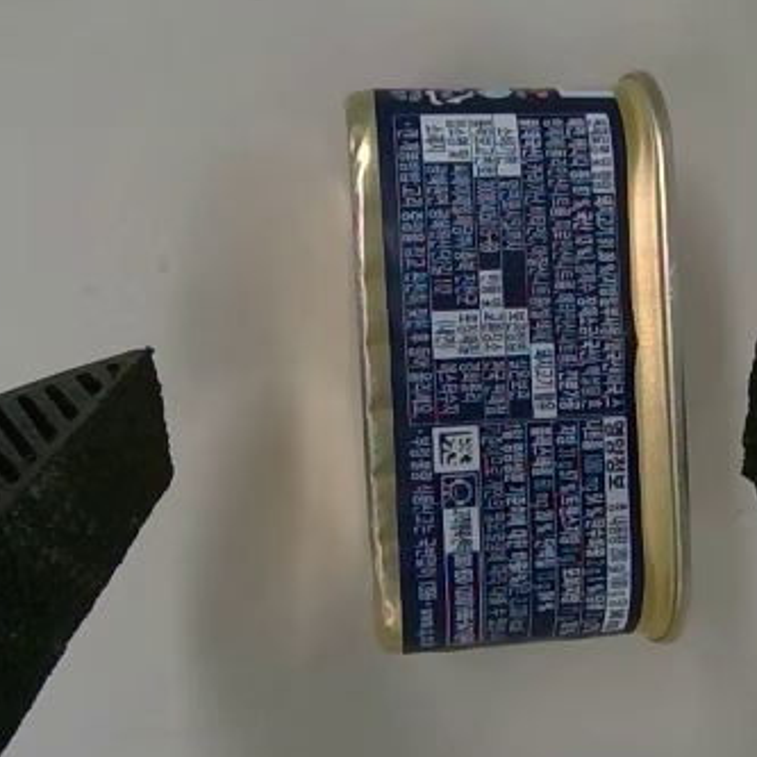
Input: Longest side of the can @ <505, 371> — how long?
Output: The estimated length of the can @ <505, 371> is 8.9 cm.
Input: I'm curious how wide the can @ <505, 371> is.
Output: The true width of the can @ <505, 371> is 4.9 cm.
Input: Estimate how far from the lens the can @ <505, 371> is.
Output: The depth of the can @ <505, 371> is 14.0 cm.
